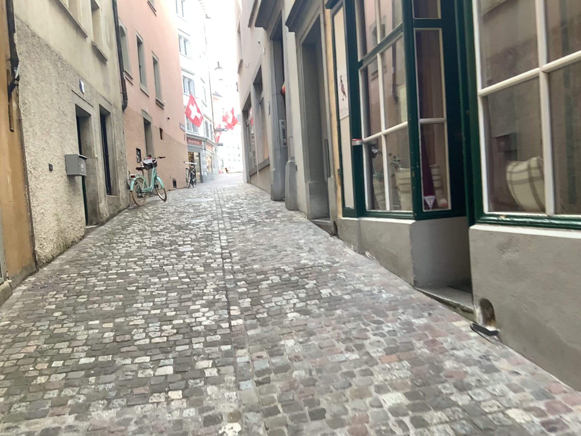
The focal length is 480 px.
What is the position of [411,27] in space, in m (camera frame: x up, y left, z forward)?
(1.54, -1.01, 3.91)

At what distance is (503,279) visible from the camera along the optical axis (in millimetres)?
2727

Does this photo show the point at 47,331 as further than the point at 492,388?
Yes

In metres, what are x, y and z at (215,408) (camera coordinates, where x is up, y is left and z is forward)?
(-0.93, 0.34, 2.38)

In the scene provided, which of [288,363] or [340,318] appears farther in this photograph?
[340,318]

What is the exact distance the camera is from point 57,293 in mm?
4543

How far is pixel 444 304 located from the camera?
3537 mm

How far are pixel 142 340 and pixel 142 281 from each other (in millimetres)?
1506

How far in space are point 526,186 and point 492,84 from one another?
2.23 ft

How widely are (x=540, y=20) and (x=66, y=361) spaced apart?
133 inches

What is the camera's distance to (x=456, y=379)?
2.44 m

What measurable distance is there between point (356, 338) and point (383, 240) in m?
1.66

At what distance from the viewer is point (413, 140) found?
3.96 metres

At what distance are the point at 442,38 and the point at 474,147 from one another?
4.40ft

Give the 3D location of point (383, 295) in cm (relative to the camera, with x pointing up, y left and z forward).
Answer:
(-60, -76, 378)

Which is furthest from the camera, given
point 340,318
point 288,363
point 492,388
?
point 340,318

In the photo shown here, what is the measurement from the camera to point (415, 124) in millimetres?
3947

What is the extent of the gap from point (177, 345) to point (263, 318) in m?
0.67

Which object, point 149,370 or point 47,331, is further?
point 47,331

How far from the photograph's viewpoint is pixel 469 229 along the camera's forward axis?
3029mm

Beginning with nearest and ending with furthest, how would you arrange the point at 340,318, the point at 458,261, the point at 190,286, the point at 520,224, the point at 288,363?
the point at 520,224 < the point at 288,363 < the point at 340,318 < the point at 458,261 < the point at 190,286

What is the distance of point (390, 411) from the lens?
2.22 metres

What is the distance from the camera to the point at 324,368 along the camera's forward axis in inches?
106
